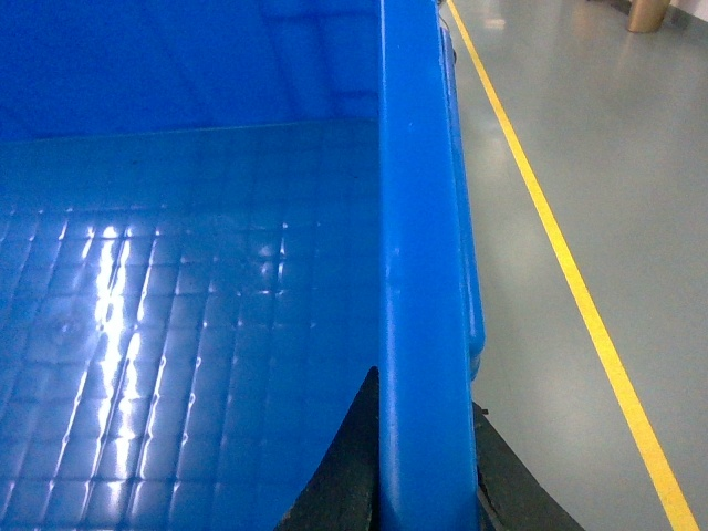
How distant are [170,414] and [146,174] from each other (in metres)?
0.170

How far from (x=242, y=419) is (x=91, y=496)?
3.43 inches

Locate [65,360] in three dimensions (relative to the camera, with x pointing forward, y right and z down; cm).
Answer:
(25.9, -17.5, 5.1)

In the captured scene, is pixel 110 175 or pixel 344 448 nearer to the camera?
pixel 344 448

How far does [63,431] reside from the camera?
0.240 meters

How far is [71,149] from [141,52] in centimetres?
11.8

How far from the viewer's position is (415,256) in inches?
3.26

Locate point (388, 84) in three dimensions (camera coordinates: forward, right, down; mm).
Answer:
(103, 6, -44)

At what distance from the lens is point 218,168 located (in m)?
0.303

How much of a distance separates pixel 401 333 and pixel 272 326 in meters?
0.185

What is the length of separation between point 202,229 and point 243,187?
0.127ft

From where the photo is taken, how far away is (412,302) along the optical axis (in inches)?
3.15

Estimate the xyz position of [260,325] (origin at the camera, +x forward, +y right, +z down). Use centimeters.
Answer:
(25.4, -5.9, 3.0)

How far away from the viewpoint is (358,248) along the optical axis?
0.864 ft

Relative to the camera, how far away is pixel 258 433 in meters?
0.231

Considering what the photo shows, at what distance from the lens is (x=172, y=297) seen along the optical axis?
27.0 cm

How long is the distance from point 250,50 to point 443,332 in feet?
0.788

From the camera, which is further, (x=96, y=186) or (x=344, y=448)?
(x=96, y=186)

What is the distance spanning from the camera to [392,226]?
0.086m

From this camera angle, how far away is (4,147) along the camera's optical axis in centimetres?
33.1
